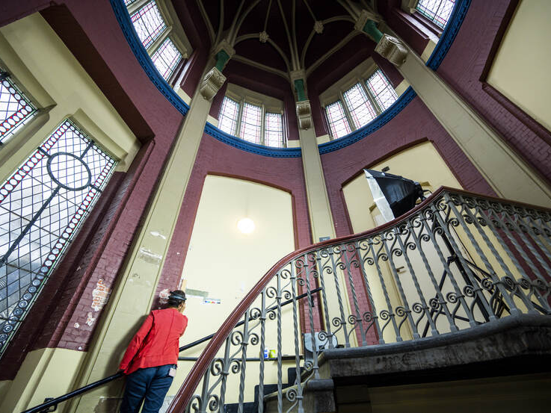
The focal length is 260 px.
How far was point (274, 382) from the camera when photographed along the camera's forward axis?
4436 millimetres

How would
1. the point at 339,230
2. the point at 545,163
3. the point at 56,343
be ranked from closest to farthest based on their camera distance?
the point at 56,343
the point at 545,163
the point at 339,230

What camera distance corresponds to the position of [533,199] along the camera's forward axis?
3.79 meters

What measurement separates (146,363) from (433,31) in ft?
31.1

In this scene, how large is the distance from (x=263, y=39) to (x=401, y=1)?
502 centimetres

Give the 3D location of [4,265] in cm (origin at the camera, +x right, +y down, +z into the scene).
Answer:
(-336, 73, 342)

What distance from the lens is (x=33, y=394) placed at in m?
2.96

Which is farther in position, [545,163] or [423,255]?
[545,163]

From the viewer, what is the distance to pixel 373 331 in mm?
4843

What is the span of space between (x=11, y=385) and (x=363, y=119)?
9.19 metres

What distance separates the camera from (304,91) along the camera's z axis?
943 centimetres

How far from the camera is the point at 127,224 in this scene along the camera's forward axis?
447cm

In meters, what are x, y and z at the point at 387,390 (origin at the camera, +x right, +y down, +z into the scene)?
(1.14, 1.86, 2.57)

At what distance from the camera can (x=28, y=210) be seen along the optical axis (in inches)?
149

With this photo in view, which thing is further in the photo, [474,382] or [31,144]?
[31,144]

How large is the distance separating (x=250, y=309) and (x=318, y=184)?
17.3 ft

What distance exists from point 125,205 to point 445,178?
241 inches

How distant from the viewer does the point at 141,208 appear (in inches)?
190

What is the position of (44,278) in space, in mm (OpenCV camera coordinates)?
(-3219, 1016, 3825)

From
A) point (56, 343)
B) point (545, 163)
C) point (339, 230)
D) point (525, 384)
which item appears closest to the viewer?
point (525, 384)

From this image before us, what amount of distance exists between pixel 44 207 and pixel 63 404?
2.59 meters

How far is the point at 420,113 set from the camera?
6.37 m
